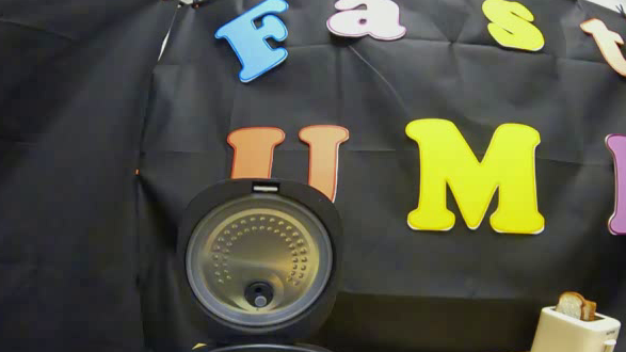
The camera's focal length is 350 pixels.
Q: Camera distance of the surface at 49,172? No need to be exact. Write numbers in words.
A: twenty-six inches
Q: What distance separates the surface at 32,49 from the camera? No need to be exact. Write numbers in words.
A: twenty-four inches
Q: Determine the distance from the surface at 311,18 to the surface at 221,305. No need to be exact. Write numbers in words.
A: thirty-seven inches
